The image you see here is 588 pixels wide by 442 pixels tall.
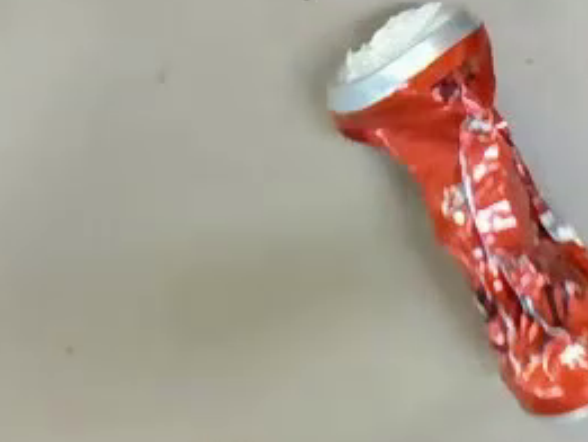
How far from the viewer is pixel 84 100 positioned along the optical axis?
10.14 inches

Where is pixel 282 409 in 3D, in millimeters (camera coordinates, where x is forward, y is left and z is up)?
(279, 5, -65)

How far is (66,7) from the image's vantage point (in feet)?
0.826

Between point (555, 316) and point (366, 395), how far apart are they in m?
0.082

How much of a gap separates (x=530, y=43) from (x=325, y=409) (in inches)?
5.60

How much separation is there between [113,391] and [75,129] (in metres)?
0.090

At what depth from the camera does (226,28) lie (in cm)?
25.4

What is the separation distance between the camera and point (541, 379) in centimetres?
22.7

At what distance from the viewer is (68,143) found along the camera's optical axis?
0.853ft

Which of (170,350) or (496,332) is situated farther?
(170,350)

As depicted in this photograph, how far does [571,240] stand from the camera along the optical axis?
0.249 metres

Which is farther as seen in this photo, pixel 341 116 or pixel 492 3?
pixel 492 3

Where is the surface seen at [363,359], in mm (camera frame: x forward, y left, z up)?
(276, -23, -47)

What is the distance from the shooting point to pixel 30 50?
0.834 ft

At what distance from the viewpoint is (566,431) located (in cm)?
28.4

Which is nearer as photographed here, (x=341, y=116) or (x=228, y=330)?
(x=341, y=116)

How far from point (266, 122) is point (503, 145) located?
7.8cm
